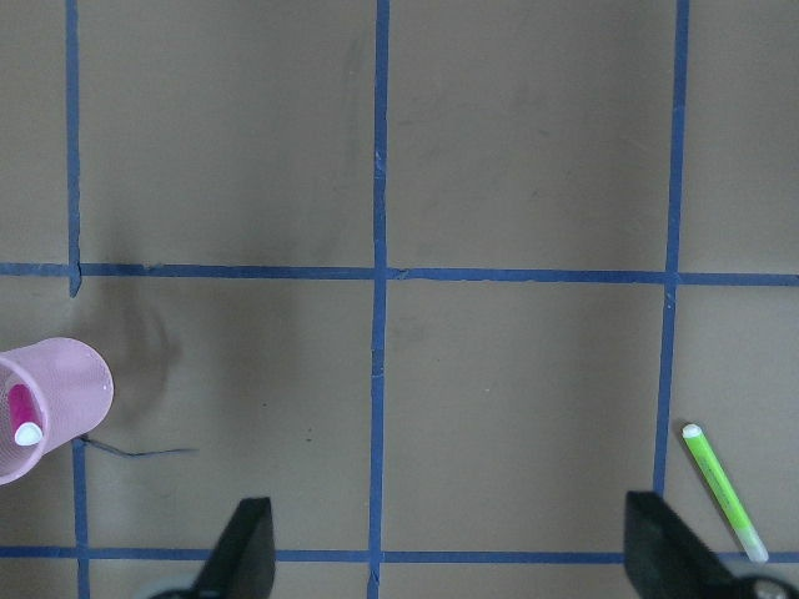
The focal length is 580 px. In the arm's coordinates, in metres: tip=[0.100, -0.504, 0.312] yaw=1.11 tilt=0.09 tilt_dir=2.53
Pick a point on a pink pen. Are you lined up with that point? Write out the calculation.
Pink pen: at (26, 424)
Spot straight below the gripper: (413, 361)
Error right in the picture ≈ -0.246 m
Error up in the picture ≈ -0.021 m
Picture right, in the arm's axes = (cos(yaw), sin(yaw)) = (cos(1.11), sin(1.11)) = (0.445, 0.896)
Picture up, in the arm's axes = (-sin(yaw), cos(yaw)) = (-0.896, 0.445)
Move = error right · picture right + error up · picture up = -0.246 · (0.445, 0.896) + (-0.021) · (-0.896, 0.445) = (-0.091, -0.230) m
New position = tip + move = (0.100, -0.504) + (-0.091, -0.230) = (0.009, -0.734) m
Length of the move = √((-0.091)² + (-0.230)²) = 0.247 m
Lined up (within 0.02 m)? 0.247 ≥ 0.02, so no
